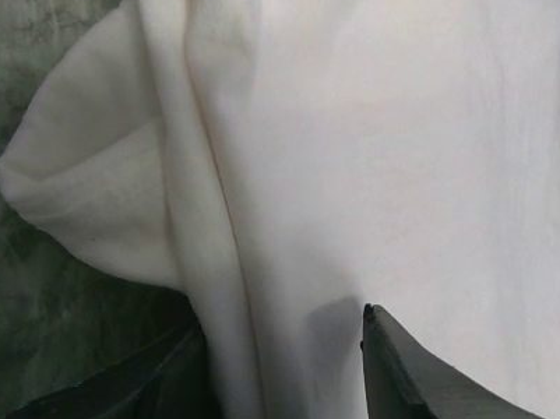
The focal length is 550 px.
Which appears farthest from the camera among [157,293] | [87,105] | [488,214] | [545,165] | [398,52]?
[545,165]

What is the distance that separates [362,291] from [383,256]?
0.014 metres

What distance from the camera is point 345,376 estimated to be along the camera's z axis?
14.5cm

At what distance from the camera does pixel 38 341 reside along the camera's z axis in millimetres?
124

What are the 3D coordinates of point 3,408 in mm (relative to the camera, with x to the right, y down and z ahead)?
(-60, 43, 119)

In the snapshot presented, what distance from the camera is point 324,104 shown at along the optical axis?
0.146 metres

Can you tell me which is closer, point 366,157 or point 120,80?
point 120,80

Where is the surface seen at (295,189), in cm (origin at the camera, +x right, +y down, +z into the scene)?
(0.4, -0.5, 13.6)

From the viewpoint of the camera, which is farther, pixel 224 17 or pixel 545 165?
pixel 545 165

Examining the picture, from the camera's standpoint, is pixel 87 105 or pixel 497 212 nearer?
pixel 87 105

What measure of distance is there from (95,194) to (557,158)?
19.9cm

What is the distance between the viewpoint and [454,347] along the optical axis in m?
0.181

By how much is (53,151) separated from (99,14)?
3.8 centimetres

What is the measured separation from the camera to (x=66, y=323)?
0.420ft

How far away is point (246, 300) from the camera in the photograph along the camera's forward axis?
4.91 inches

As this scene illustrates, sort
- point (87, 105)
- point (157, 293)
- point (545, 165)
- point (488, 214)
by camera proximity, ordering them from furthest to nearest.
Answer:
1. point (545, 165)
2. point (488, 214)
3. point (157, 293)
4. point (87, 105)

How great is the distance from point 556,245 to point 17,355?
212mm

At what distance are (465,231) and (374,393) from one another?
0.093 metres

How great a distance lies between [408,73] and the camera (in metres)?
0.168

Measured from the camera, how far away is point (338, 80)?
0.150 m

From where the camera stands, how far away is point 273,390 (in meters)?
0.126

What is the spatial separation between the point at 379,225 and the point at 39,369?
0.312 ft

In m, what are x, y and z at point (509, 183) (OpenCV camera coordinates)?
(0.089, -0.010, 0.208)
